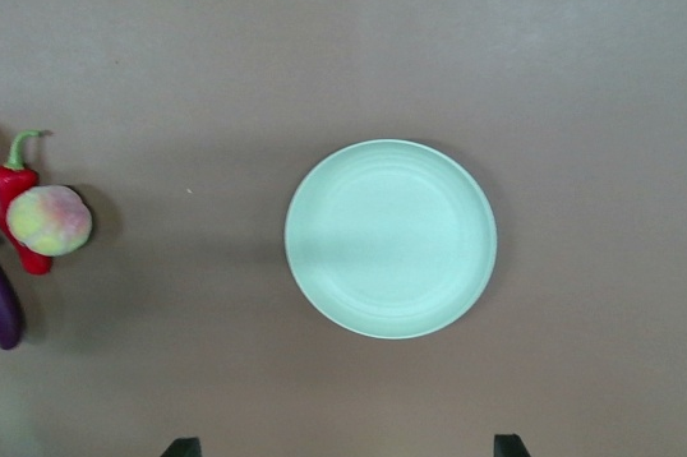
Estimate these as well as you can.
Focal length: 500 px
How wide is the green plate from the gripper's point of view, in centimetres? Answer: 23.0 centimeters.
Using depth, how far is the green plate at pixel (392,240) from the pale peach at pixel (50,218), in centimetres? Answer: 37.0 centimeters.
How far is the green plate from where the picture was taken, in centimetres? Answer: 54.8 centimeters.
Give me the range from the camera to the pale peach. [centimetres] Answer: 52.7 centimeters.
